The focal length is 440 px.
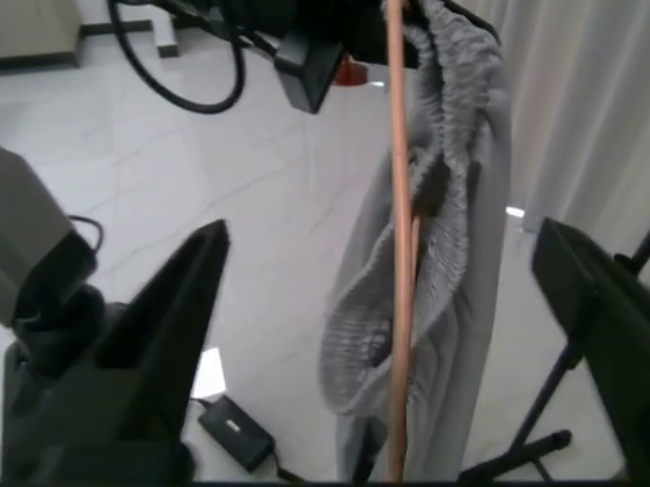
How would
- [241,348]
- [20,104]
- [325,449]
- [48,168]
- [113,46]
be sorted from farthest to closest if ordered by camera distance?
1. [113,46]
2. [20,104]
3. [48,168]
4. [241,348]
5. [325,449]

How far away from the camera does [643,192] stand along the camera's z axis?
128.2 cm

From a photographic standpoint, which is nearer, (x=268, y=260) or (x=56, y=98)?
(x=268, y=260)

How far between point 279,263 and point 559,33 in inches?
49.67

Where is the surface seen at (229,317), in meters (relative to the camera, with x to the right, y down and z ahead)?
(-0.319, 0.248, 1.483)

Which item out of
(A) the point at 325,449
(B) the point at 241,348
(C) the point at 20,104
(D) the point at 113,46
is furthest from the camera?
(D) the point at 113,46

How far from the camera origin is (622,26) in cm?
120.0

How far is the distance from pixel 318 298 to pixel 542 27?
1220 millimetres

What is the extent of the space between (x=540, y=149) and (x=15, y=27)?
329.8 cm

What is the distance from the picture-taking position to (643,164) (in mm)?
1265

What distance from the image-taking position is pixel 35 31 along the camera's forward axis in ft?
9.706

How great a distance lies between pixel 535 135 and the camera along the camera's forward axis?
5.313 ft

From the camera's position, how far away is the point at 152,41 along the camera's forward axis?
3.351m

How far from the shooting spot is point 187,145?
2.280 metres

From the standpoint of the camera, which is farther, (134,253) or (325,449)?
(134,253)

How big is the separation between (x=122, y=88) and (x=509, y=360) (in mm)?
2687

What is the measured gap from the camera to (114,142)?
227.4 cm

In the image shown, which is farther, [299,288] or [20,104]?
[20,104]

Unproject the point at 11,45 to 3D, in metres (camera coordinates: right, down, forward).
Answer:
(-2.081, -1.320, 2.962)

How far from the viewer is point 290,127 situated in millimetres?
2475

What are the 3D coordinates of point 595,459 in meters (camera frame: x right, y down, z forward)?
(0.723, 0.579, 1.117)

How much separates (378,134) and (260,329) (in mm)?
1428

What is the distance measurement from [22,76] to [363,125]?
86.05 inches
